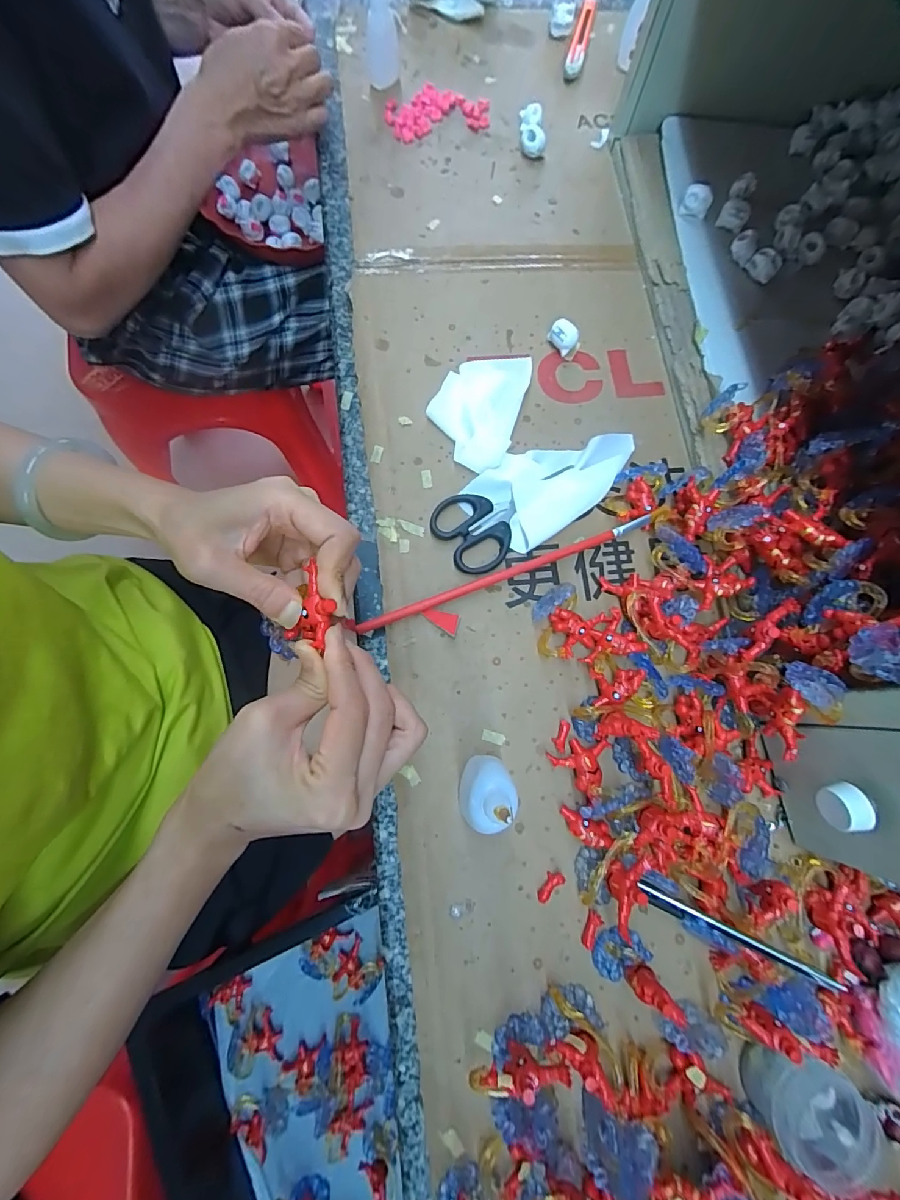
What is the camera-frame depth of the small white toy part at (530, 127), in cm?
45.0
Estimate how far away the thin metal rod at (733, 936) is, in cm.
28.7
